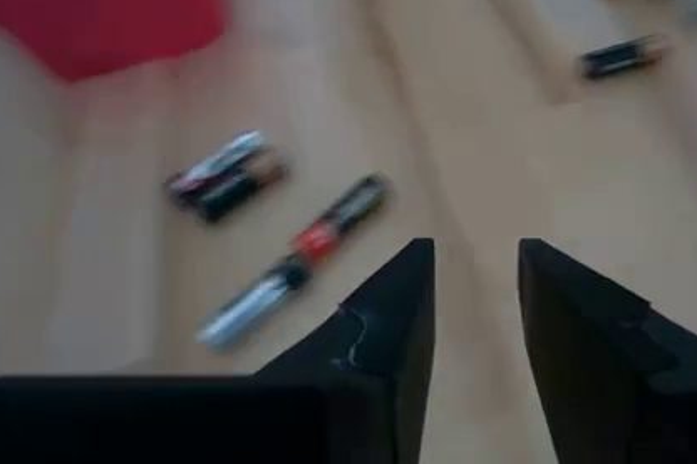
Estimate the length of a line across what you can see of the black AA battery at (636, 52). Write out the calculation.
Actual size ≈ 5.0 cm
Opposite edges: (583, 68), (667, 44)
Size in pixels = √((667 - 583)² + (68 - 44)²) = 87 px
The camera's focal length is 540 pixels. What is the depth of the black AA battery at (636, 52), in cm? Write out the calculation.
Depth = focal length × actual size / size in pixels = 540 × 5.0 / 87 = 31.0 cm
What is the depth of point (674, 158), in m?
0.265
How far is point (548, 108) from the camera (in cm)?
29.1
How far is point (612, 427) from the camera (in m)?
0.065
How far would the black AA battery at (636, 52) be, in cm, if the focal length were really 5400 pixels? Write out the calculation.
Depth = focal length × actual size / size in pixels = 5400 × 5.0 / 87 = 310.3 cm
